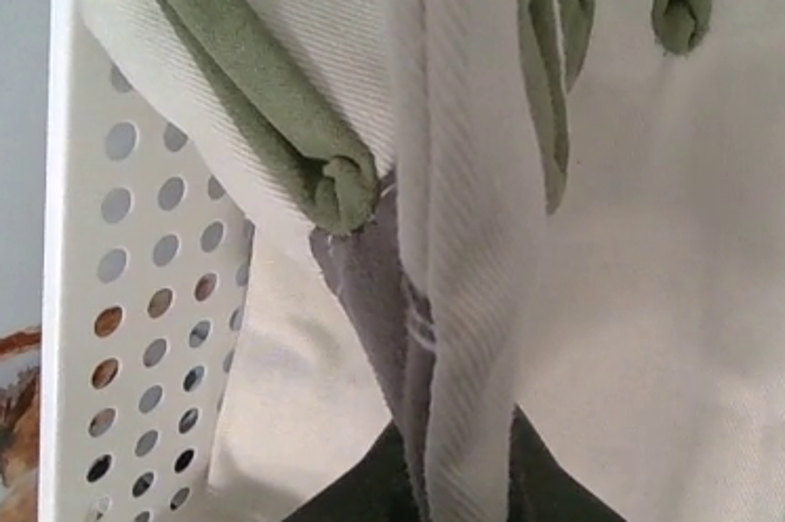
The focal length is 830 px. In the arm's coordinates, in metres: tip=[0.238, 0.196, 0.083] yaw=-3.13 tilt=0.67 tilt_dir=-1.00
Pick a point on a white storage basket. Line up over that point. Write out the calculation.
White storage basket: at (150, 331)
Where the gripper would land: (541, 343)
Error right in the picture ≈ -0.096 m
Error up in the picture ≈ -0.004 m
Picture right, in the arm's axes = (cos(yaw), sin(yaw)) = (cos(-3.13), sin(-3.13)) = (-1.000, -0.012)
Picture up, in the arm's axes = (-sin(yaw), cos(yaw)) = (0.012, -1.000)
Move = error right × picture right + error up × picture up = -0.096 × (-1.000, -0.012) + (-0.004) × (0.012, -1.000) = (0.096, 0.005) m
Target = tip + move = (0.238, 0.196) + (0.096, 0.005) = (0.334, 0.201) m
Distance to move = √(0.096² + 0.005²) = 0.096 m
Lined up before the move (within 0.02 m)? 0.096 ≥ 0.02, so no
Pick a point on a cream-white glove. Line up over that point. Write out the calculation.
Cream-white glove: at (674, 224)
Where the gripper would land: (541, 343)
Error right in the picture ≈ 0.026 m
Error up in the picture ≈ 0.027 m
Picture right, in the arm's axes = (cos(yaw), sin(yaw)) = (cos(-3.13), sin(-3.13)) = (-1.000, -0.012)
Picture up, in the arm's axes = (-sin(yaw), cos(yaw)) = (0.012, -1.000)
Move = error right × picture right + error up × picture up = 0.026 × (-1.000, -0.012) + 0.027 × (0.012, -1.000) = (-0.026, -0.027) m
Target = tip + move = (0.238, 0.196) + (-0.026, -0.027) = (0.212, 0.169) m
Distance to move = √((-0.026)² + (-0.027)²) = 0.037 m
Lined up before the move (within 0.02 m)? 0.037 ≥ 0.02, so no
